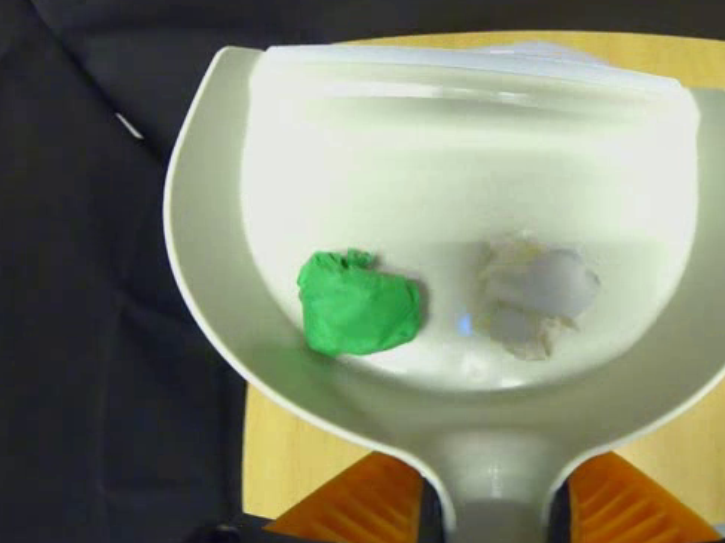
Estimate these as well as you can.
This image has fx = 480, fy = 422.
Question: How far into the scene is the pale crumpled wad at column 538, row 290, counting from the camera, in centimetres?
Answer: 15.0cm or so.

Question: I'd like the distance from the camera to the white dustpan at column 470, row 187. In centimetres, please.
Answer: 15.4cm.

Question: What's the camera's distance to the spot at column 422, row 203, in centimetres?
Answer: The camera is 15.7cm from the spot at column 422, row 203.

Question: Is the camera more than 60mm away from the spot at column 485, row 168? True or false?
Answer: true

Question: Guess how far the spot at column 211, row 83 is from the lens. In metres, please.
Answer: That's 0.151m.

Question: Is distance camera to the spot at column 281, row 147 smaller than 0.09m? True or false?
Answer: false

